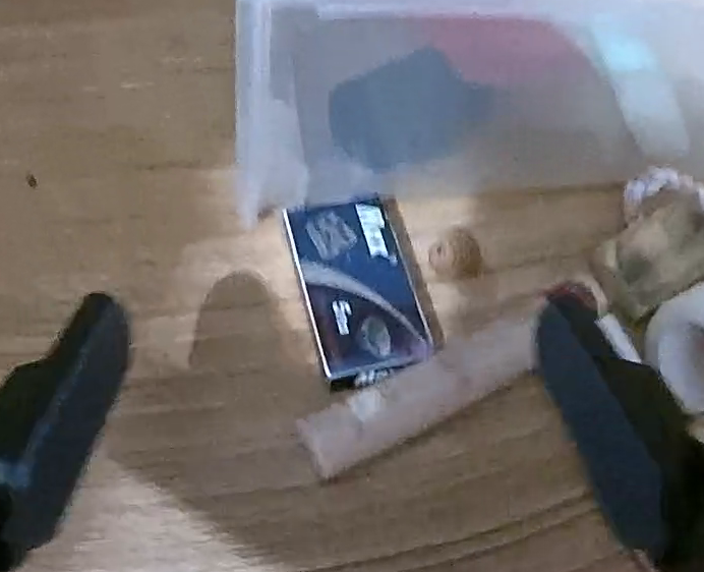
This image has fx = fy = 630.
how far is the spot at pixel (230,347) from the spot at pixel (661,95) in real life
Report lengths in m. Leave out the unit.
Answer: 0.131
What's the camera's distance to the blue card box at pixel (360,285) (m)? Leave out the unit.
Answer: 0.157
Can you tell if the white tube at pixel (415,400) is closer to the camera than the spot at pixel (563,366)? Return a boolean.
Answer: false
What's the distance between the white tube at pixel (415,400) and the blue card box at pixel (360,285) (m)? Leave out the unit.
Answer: 0.034
